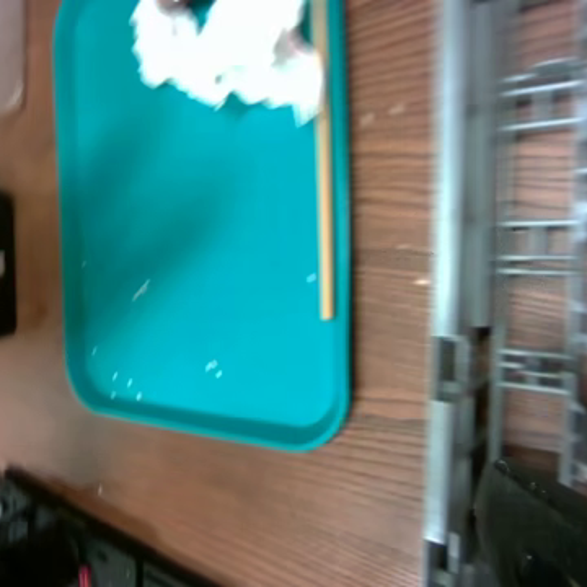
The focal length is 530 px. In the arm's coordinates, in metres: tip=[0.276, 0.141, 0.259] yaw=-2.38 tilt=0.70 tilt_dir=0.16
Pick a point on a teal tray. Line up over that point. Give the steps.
Teal tray: at (207, 356)
Where the gripper would land: (452, 351)
Gap right in the picture ≈ -0.210 m
Gap up in the picture ≈ -0.038 m
Picture right, in the arm's axes = (cos(yaw), sin(yaw)) = (cos(-2.38), sin(-2.38)) = (-0.724, -0.690)
Picture up, in the arm's axes = (-sin(yaw), cos(yaw)) = (0.690, -0.724)
Move = gap right · picture right + gap up · picture up = -0.210 · (-0.724, -0.690) + (-0.038) · (0.690, -0.724) = (0.126, 0.172) m
Goal = tip + move = (0.276, 0.141) + (0.126, 0.172) = (0.402, 0.313) m
Distance to move = √(0.126² + 0.172²) = 0.213 m
Lined up before the move (within 0.02 m)? 0.213 ≥ 0.02, so no
